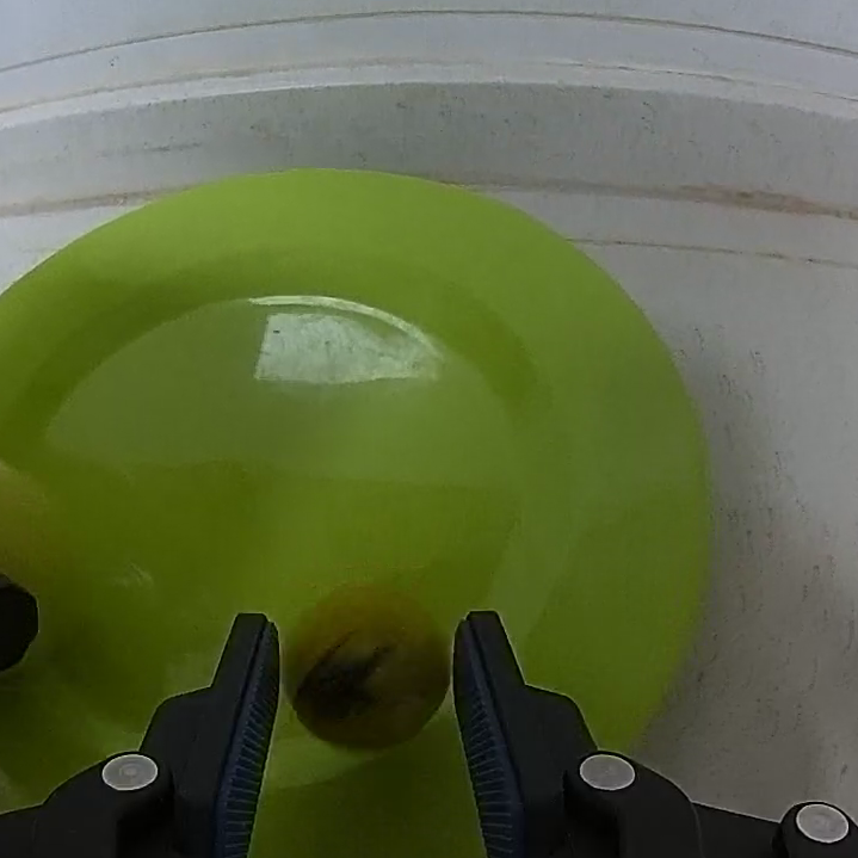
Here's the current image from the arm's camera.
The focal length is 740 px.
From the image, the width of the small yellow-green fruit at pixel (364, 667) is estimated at 1.0in.
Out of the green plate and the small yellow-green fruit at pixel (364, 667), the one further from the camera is the green plate.
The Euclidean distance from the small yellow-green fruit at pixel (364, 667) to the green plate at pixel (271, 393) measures 4.4in.
